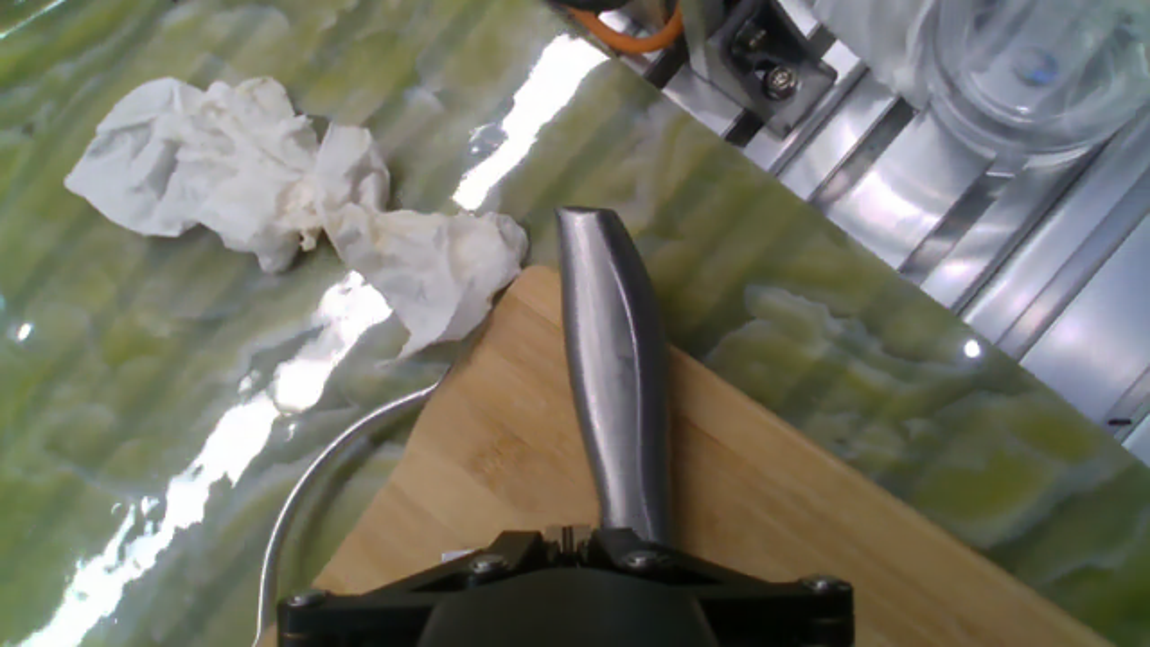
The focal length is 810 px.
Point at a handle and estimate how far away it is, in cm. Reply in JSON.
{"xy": [613, 331], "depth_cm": 25.6}
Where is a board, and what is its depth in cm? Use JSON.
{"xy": [784, 514], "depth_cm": 26.4}
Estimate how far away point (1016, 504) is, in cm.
26.5
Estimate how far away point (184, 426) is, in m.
0.334
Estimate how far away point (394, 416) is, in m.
0.313
